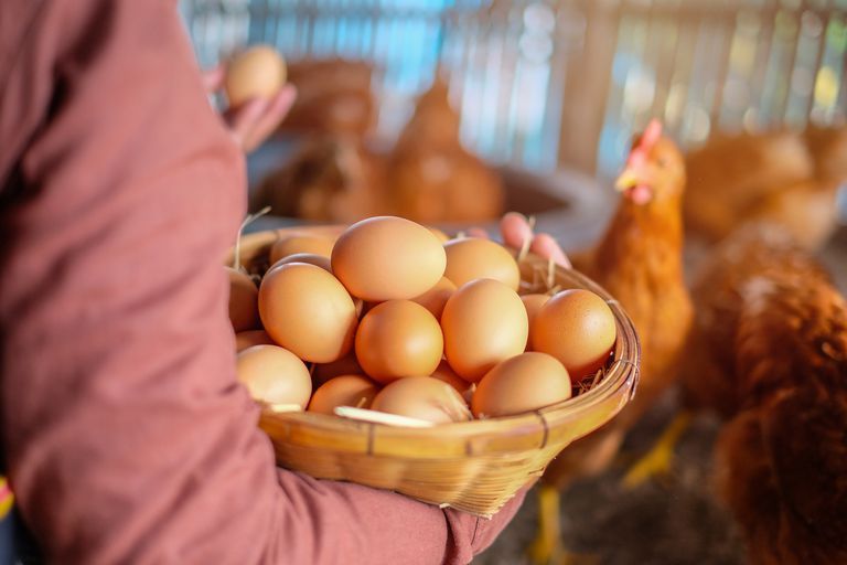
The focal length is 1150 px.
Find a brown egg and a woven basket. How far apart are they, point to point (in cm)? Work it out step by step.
Brown egg: pixel (388, 259), depth ≈ 60.4 cm
Woven basket: pixel (461, 446), depth ≈ 50.9 cm
Difference across the image ≈ 9.2 cm
Depth difference = 60.4 − 50.9 = 9.5 cm
Total distance = √(difference across the image² + depth difference²) = √(9.2² + 9.5²) = 13.2 cm
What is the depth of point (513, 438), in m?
0.514
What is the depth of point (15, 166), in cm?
45.6
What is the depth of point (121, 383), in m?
0.454
